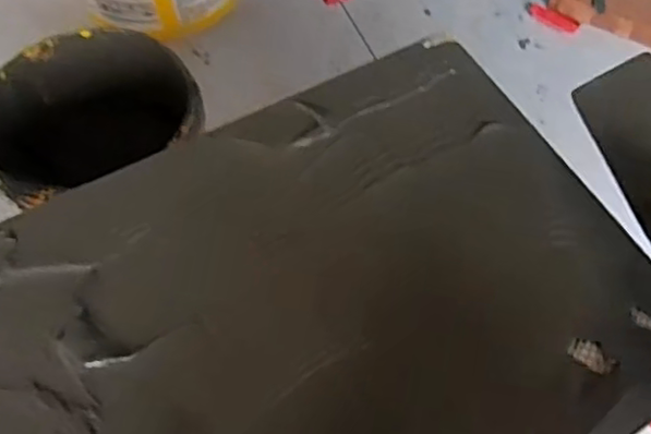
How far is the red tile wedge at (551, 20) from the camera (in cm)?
122.4
